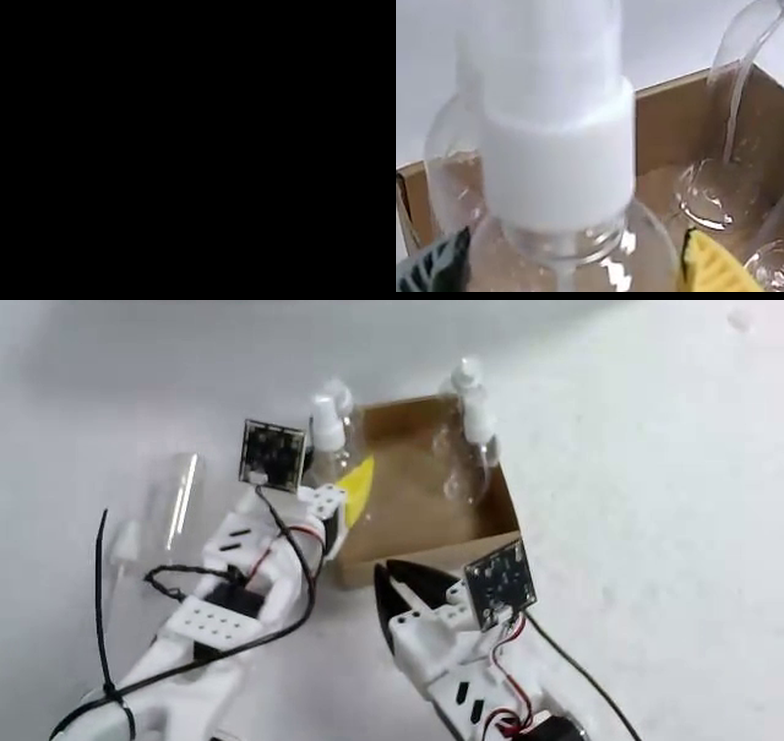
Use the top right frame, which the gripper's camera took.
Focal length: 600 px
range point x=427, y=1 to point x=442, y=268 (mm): 244
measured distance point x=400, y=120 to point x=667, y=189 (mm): 122
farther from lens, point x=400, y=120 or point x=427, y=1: point x=427, y=1
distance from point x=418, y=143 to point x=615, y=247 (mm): 175
